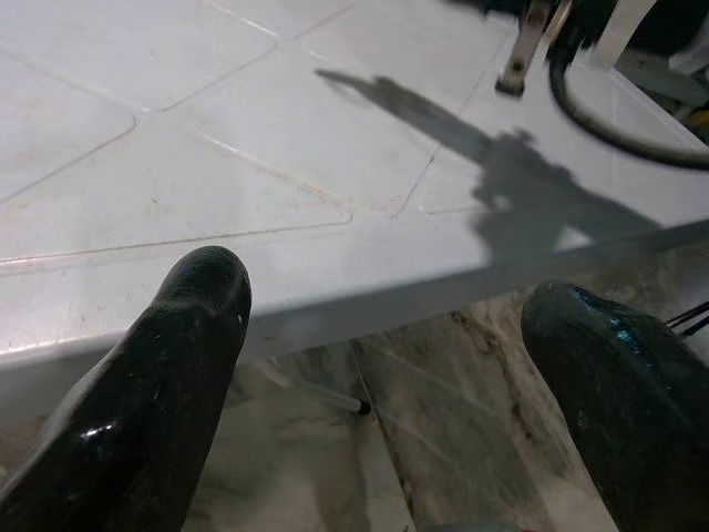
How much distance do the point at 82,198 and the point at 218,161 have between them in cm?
5.2

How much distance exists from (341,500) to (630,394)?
0.86 metres

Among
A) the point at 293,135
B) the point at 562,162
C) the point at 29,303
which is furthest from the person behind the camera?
the point at 562,162

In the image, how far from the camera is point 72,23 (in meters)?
0.20

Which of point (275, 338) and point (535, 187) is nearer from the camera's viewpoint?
point (275, 338)

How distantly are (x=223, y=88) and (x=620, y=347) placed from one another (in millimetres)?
201

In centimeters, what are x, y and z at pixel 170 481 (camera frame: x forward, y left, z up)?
(6.2, 2.6, -2.9)

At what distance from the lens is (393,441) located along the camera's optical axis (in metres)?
0.90

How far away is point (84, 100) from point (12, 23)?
0.05 meters

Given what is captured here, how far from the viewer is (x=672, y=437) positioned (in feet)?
0.20

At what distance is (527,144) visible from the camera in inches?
10.95

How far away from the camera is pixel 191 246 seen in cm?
15.1

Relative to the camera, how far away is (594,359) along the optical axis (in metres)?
0.08

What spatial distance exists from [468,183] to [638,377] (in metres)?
0.17

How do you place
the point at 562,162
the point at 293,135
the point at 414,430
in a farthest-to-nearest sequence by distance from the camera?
the point at 414,430
the point at 562,162
the point at 293,135

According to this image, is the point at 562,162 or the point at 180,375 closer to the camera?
the point at 180,375

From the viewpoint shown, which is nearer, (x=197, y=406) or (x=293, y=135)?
(x=197, y=406)

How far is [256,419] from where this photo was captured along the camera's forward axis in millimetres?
849

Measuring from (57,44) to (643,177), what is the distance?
34.0 centimetres

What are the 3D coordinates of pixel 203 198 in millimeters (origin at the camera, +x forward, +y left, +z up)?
(166, 58, 27)

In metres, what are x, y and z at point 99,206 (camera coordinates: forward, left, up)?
(0.148, 0.087, 0.022)

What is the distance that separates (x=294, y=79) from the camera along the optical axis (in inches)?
9.30

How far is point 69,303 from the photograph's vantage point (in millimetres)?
126
